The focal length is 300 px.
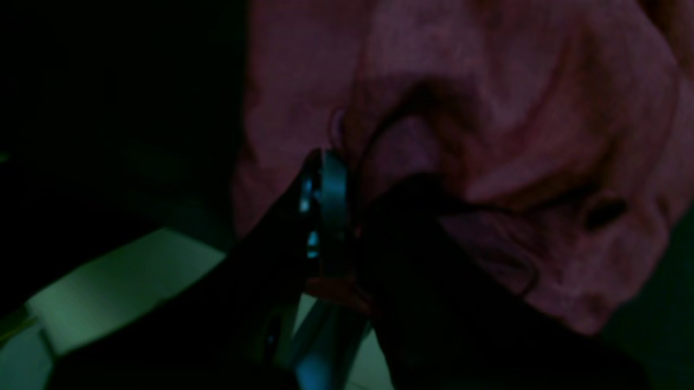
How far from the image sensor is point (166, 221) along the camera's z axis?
0.243m

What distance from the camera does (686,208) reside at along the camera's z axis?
12.0 centimetres

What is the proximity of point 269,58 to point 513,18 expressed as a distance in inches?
4.19

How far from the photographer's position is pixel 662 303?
14.4 cm

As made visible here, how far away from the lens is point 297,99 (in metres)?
0.147

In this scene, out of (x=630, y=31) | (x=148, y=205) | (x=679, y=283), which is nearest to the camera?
(x=630, y=31)

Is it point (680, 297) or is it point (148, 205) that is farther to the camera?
point (148, 205)

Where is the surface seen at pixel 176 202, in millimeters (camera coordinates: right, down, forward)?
(-133, 5, 230)

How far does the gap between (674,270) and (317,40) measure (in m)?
0.198

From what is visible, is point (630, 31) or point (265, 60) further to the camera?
point (265, 60)

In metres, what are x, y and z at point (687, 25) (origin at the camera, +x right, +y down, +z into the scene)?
(0.116, -0.058, 0.098)

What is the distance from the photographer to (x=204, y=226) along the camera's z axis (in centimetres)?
23.0

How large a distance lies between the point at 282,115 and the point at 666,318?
0.720ft

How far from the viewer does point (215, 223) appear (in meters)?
0.224

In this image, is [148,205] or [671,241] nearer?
[671,241]

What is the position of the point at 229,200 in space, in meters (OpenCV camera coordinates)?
(-0.083, 0.003, 0.208)

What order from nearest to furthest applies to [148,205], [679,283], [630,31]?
[630,31] < [679,283] < [148,205]

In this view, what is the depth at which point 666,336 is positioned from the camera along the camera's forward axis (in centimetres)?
15.0

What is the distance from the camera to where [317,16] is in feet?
0.439

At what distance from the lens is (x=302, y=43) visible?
13.8cm

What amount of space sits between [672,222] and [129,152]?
323 mm

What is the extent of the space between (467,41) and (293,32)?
0.254ft

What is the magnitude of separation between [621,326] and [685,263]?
0.045 meters
